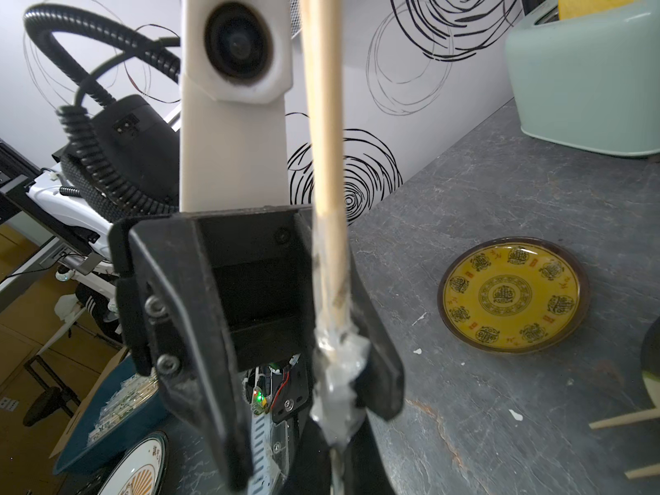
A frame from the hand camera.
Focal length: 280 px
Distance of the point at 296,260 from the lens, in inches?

5.1 inches

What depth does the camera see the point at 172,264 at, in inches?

3.1 inches

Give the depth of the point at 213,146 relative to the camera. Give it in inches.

4.5 inches

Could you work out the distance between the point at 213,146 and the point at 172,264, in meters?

0.056 meters

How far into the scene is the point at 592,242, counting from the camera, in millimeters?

306 millimeters

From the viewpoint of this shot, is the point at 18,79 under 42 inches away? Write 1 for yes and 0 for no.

1

